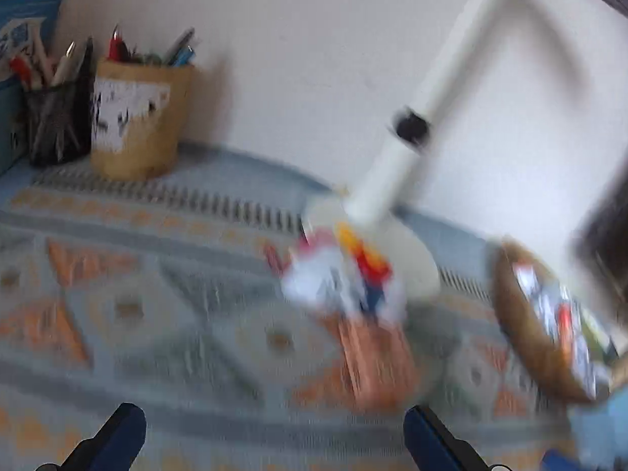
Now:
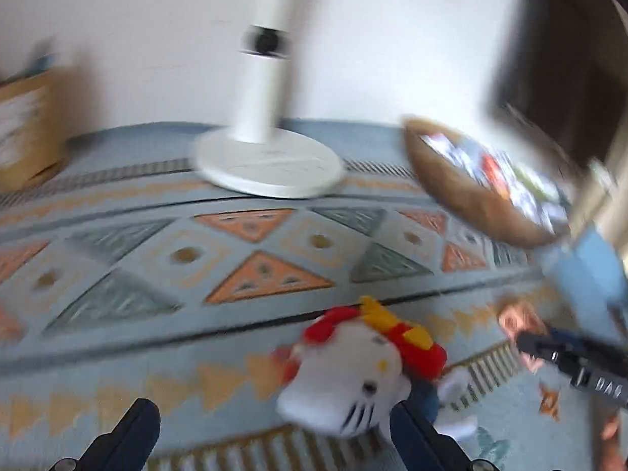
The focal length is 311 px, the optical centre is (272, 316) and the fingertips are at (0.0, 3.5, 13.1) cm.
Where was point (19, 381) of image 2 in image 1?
[81, 416]
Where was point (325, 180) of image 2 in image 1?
[420, 293]
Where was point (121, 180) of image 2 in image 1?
[226, 214]
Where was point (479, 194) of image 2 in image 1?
[545, 345]
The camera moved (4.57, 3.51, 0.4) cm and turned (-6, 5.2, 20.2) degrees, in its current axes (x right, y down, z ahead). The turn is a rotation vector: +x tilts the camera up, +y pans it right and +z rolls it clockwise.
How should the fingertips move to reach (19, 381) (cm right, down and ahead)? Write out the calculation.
Match in image 1: (81, 416)
Lens distortion: too large to triangulate
Depth by eye ≈ 12.7 cm
Right of the camera ≈ -14.0 cm
Down from the camera ≈ 3.6 cm
Offset = (right, down, depth) − fingertips = (-14.0, 3.6, 12.7) − (0.0, 3.5, 13.1) = (-14.0, 0.1, -0.4) cm
Between the fingers? no
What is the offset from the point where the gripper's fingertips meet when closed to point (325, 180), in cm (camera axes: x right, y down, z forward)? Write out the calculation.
Match in image 1: (420, 293)
Lens distortion: too large to triangulate
Depth by eye ≈ 26.7 cm
Right of the camera ≈ 5.0 cm
Down from the camera ≈ -12.7 cm
Offset = (right, down, depth) − fingertips = (5.0, -12.7, 26.7) − (0.0, 3.5, 13.1) = (5.0, -16.2, 13.6) cm
Between the fingers? no
